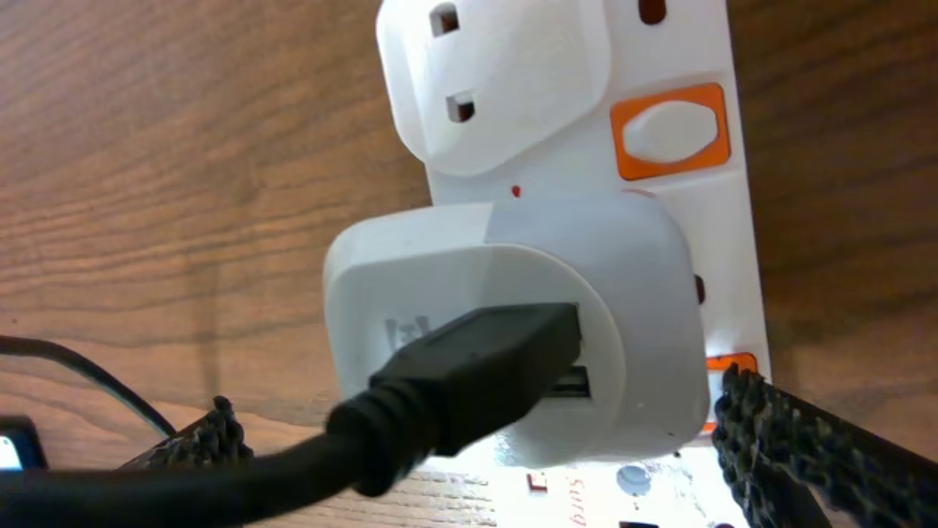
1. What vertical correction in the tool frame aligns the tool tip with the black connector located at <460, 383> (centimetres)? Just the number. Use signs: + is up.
4.2
